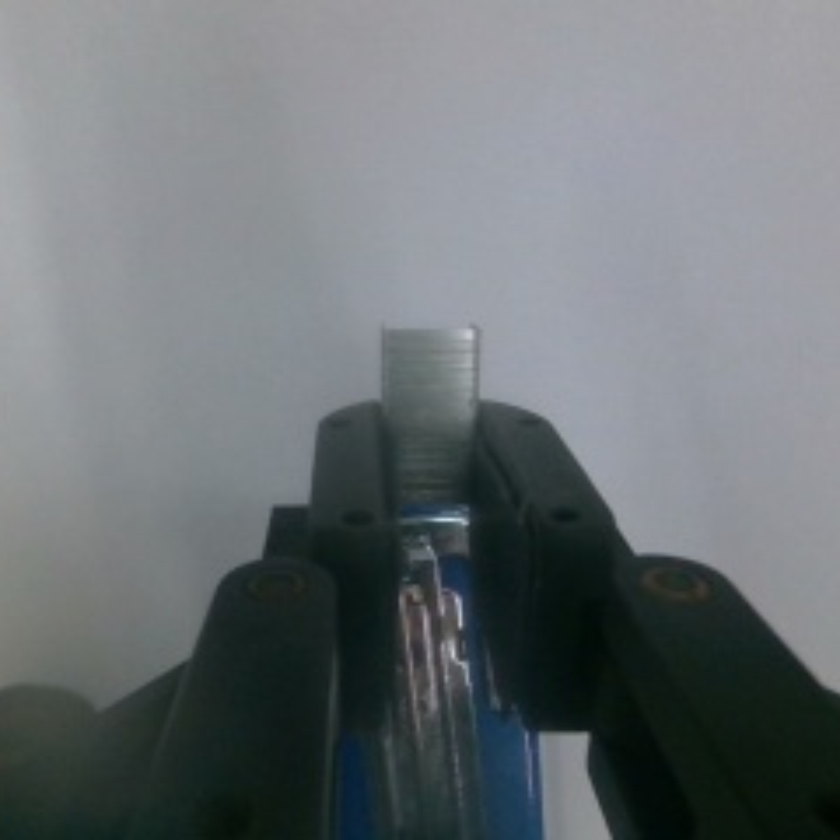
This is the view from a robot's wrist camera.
(1) i need the depth for the staple strip
(in centimeters)
Solution: 10.1 centimetres
(2) How much is the width of the staple strip? (in centimeters)
Solution: 1.1 centimetres
(3) how long the staple strip in real life
(in centimeters)
Solution: 2.3 centimetres
